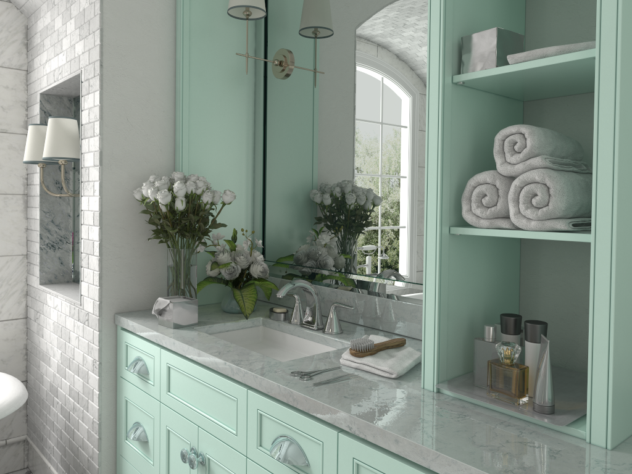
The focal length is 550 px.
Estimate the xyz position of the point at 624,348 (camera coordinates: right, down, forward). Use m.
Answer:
(0.67, 0.29, 1.19)

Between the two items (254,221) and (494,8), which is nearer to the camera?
(494,8)

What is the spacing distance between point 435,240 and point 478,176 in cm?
20

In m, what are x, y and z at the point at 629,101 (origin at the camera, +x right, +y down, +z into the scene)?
(0.67, -0.24, 1.18)

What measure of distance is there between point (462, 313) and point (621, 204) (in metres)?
0.56

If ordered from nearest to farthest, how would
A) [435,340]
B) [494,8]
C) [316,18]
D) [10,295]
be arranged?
[435,340] → [494,8] → [316,18] → [10,295]

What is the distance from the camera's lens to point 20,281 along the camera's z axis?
3.30 metres

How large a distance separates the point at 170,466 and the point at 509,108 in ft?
5.83

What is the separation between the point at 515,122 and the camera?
1.73 metres

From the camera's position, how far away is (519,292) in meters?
1.78

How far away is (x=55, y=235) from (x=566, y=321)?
2.73 m

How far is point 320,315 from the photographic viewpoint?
2230mm

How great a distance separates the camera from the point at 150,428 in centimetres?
221

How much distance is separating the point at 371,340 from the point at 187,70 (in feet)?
5.21

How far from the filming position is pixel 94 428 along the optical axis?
2.47 m

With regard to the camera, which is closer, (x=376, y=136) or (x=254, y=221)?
(x=376, y=136)

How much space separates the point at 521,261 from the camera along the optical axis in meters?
1.77

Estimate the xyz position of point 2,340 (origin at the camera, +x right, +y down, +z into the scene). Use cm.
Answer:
(-186, 76, 325)

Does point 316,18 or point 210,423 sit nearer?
point 210,423

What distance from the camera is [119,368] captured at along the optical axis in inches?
96.6

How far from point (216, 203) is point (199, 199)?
0.40 ft

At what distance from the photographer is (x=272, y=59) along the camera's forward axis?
2.77m

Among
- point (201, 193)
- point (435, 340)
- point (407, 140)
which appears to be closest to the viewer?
point (435, 340)
